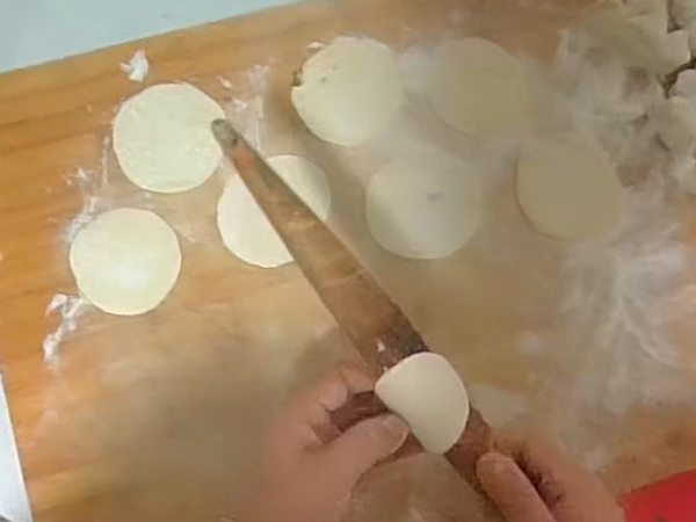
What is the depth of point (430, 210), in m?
0.47
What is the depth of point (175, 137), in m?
0.47
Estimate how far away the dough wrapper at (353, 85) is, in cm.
48.5
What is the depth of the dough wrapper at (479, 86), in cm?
48.7
